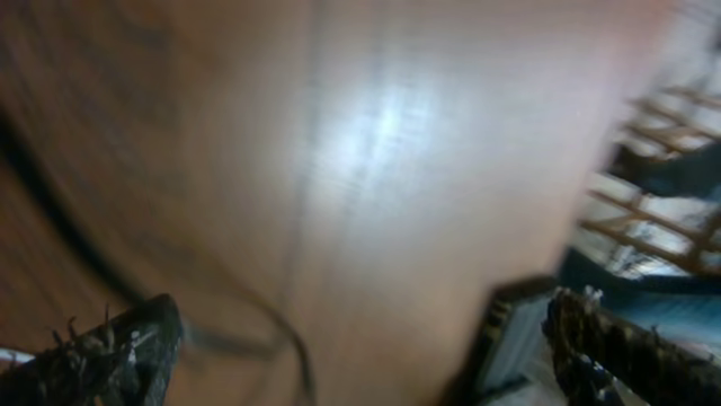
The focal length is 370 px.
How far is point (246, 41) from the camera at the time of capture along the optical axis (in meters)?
0.14

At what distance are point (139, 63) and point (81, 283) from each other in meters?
0.09

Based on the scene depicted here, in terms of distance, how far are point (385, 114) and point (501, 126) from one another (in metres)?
0.08

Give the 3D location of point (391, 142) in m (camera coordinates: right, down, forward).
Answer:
(0.017, -0.029, 0.183)

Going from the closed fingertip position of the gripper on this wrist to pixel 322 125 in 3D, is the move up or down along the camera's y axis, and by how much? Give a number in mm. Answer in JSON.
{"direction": "up", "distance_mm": 69}

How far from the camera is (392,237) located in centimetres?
21.4

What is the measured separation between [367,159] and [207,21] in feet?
0.29

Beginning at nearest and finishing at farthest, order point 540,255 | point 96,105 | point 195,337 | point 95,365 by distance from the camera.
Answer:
point 95,365
point 96,105
point 195,337
point 540,255

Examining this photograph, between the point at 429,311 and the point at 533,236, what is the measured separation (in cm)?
9.8

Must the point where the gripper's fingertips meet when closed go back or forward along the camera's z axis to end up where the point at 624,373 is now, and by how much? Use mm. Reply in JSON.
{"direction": "back", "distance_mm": 29}

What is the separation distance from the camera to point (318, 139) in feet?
0.54

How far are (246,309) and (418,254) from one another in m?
0.11

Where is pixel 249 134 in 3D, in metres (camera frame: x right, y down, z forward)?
(-0.045, -0.028, 0.152)

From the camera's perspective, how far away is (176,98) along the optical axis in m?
0.13

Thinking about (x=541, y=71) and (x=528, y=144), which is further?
(x=528, y=144)

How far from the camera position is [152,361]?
0.08 m

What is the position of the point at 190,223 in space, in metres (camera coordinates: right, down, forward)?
(-0.072, 0.010, 0.158)

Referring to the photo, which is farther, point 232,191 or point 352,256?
point 352,256

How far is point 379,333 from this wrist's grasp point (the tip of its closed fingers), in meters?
0.17

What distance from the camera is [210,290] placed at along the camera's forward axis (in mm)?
178

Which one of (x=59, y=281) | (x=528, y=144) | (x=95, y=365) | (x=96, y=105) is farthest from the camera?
(x=528, y=144)

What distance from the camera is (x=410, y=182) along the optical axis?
20.0 centimetres

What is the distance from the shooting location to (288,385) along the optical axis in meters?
0.24

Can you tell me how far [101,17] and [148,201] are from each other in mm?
66

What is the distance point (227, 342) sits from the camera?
0.648 ft

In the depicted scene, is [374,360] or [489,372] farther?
[489,372]

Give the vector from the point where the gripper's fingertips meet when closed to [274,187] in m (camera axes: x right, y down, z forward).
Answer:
(-0.038, -0.041, 0.072)
